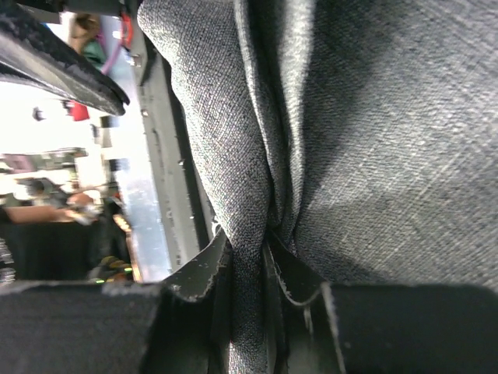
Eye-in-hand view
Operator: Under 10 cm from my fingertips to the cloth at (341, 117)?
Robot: Yes.
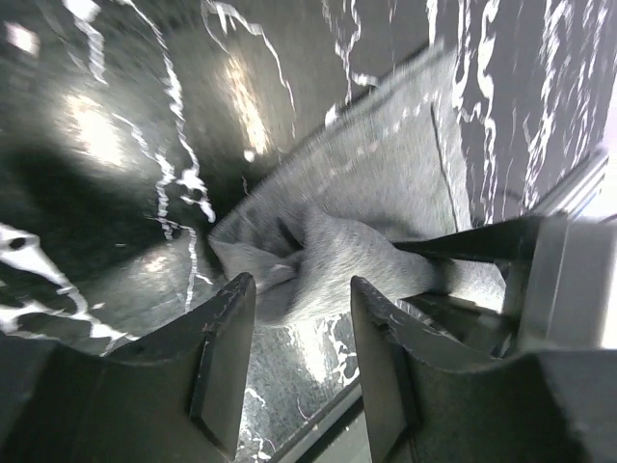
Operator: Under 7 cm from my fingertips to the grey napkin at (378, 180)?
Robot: No.
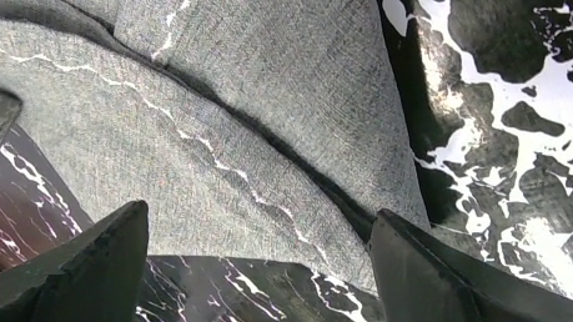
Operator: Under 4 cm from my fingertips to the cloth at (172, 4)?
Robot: No.
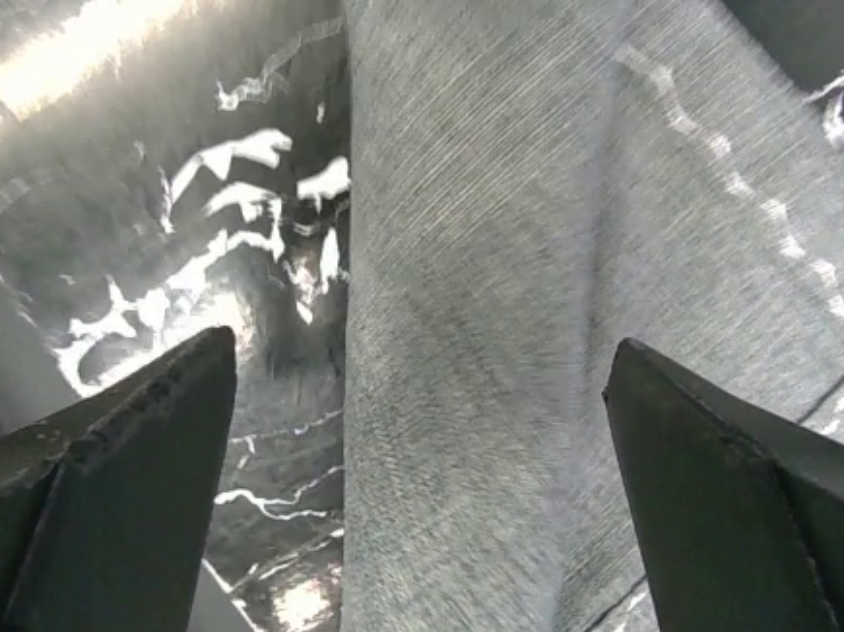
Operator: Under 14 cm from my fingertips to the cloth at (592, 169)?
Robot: Yes.
